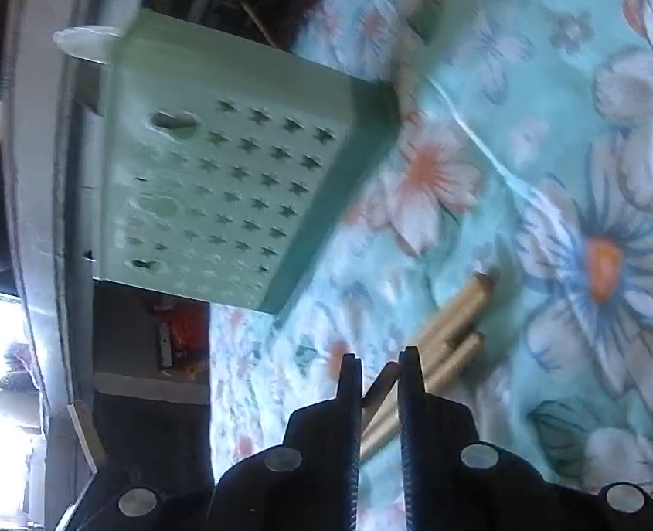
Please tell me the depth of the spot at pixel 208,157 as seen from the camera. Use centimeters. 22.9 cm
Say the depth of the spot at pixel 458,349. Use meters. 0.151 m
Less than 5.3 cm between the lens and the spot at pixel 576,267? No
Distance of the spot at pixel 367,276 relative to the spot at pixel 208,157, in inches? 3.9 in
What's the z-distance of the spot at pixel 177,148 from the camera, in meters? 0.223 m
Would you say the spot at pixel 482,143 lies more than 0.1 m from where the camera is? Yes
